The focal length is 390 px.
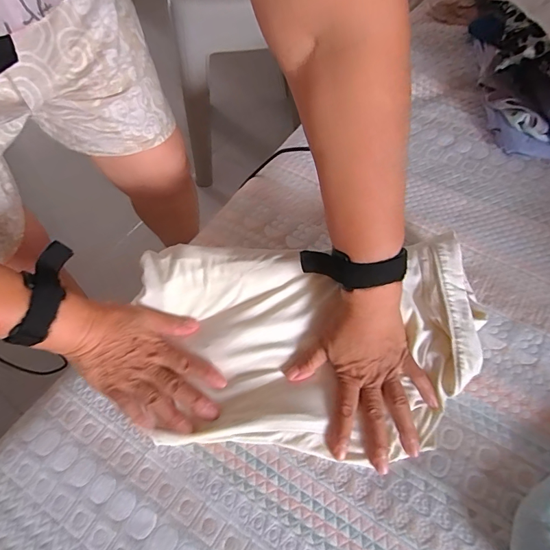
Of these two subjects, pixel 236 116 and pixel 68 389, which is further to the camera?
pixel 236 116

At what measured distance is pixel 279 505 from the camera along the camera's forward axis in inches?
13.45

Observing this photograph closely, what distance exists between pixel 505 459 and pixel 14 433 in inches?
18.31

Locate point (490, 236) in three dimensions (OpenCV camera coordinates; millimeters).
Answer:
(258, -46, 466)

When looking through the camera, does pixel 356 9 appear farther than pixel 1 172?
No

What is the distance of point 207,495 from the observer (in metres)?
0.35

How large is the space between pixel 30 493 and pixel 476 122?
0.68m

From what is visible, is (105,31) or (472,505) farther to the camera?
(105,31)

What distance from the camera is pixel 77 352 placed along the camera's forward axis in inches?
14.39

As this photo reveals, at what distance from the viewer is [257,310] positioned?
40.1 cm

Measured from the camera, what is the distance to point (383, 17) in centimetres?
21.5

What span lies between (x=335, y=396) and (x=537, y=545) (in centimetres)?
18.8

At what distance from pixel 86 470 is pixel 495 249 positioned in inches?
19.23

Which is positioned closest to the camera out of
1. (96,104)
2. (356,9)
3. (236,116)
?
(356,9)

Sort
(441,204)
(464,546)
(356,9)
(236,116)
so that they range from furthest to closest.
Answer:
(236,116) > (441,204) > (464,546) > (356,9)

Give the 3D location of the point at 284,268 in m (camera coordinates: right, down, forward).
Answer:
(0.010, -0.007, 0.402)

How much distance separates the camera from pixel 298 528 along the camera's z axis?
0.33 m

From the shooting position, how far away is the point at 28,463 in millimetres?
364

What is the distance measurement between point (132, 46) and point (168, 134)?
10.4 centimetres

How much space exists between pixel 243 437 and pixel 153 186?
0.36m

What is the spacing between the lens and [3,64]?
0.32m

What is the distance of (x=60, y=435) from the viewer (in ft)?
1.23

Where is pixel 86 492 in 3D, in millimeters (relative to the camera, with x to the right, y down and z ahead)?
(-169, 194, 350)
